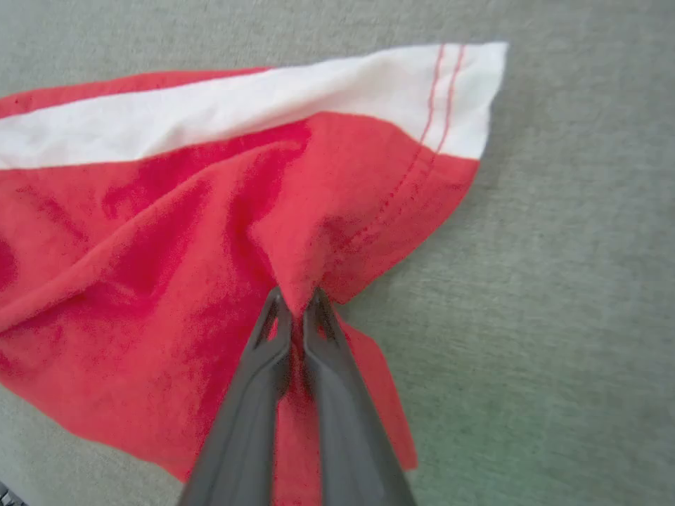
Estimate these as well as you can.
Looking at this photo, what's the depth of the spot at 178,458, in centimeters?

The spot at 178,458 lies at roughly 12 centimeters from the camera.

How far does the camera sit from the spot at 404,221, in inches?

In this image, the depth of the spot at 404,221 is roughly 4 inches.

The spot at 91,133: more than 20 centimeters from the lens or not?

no

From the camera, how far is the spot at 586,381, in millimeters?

The distance between the lens and the spot at 586,381 is 103 millimeters.

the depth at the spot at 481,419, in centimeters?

The distance between the lens and the spot at 481,419 is 11 centimeters.

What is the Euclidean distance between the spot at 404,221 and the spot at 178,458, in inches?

Taking depth into account, the spot at 404,221 and the spot at 178,458 are 5 inches apart.

